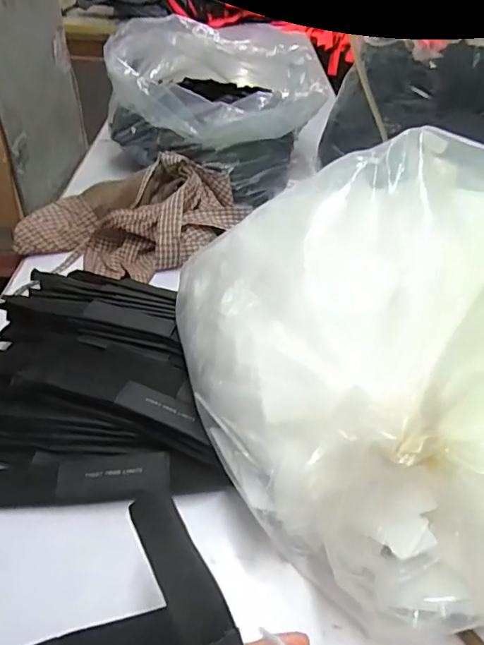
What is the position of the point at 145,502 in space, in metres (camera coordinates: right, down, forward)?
(-0.088, 0.164, 0.458)

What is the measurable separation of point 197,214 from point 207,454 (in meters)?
0.432

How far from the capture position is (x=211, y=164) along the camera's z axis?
35.11 inches

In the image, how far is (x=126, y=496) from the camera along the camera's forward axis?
466 millimetres

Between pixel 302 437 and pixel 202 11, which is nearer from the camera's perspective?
pixel 302 437

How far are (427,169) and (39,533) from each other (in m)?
0.469

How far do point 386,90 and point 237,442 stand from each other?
0.716 metres

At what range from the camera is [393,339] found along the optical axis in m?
0.392

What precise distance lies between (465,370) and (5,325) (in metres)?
0.512

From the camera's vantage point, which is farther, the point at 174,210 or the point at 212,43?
the point at 212,43

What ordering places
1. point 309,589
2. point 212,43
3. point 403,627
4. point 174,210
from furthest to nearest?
point 212,43 > point 174,210 > point 309,589 > point 403,627

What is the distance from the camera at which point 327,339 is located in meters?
0.414

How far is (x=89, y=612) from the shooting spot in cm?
41.6

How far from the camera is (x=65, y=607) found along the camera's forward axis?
420 millimetres

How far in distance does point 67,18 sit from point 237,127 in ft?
5.759

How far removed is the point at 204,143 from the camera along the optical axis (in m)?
0.885

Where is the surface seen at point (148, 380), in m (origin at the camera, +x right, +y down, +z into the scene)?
(-0.101, 0.062, 0.544)

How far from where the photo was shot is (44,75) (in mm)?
836

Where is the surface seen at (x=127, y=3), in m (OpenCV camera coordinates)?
(-0.445, -1.240, 1.956)

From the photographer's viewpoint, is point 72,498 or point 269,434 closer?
point 269,434

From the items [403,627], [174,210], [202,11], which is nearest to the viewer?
[403,627]

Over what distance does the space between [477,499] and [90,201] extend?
67.0cm

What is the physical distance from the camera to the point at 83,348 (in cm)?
55.6
